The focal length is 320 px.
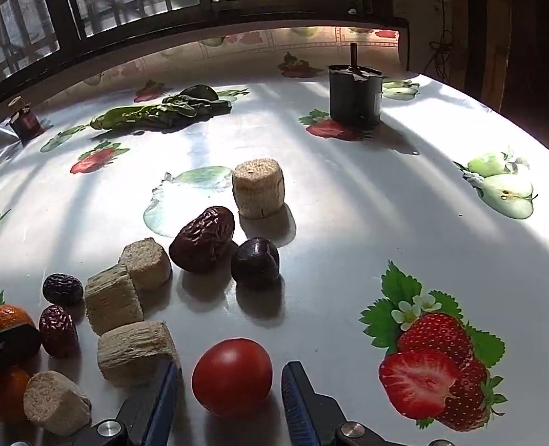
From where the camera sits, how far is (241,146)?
292 millimetres

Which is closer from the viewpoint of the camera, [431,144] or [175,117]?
[431,144]

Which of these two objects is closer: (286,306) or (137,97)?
(286,306)

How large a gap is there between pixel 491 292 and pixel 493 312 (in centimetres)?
1.5

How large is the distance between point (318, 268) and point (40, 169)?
38.2cm

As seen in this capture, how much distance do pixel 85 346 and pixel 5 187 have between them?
0.350 meters

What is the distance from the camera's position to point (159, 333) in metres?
0.115

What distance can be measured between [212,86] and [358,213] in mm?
401

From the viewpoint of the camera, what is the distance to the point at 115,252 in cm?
18.7

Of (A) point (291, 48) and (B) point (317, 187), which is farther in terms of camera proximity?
(A) point (291, 48)

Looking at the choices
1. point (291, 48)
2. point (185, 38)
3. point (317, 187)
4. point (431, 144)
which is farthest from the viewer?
point (185, 38)

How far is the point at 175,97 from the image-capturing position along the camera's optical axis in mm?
367

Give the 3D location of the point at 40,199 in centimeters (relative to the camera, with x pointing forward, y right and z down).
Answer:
(26.6, -24.2, -3.8)

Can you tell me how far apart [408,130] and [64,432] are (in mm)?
383

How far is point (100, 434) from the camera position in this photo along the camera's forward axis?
58 millimetres

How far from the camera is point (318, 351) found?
0.425 ft

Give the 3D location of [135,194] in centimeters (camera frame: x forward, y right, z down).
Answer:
(24.1, -11.2, -2.7)

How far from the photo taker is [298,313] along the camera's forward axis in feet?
0.479

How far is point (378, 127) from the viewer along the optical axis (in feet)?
1.059

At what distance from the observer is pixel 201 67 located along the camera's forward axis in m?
0.529

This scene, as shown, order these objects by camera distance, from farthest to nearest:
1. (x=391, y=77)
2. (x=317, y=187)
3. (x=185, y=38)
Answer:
1. (x=185, y=38)
2. (x=391, y=77)
3. (x=317, y=187)

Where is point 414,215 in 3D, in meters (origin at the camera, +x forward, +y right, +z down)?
(0.202, 0.096, -0.009)

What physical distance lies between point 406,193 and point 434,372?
140 millimetres
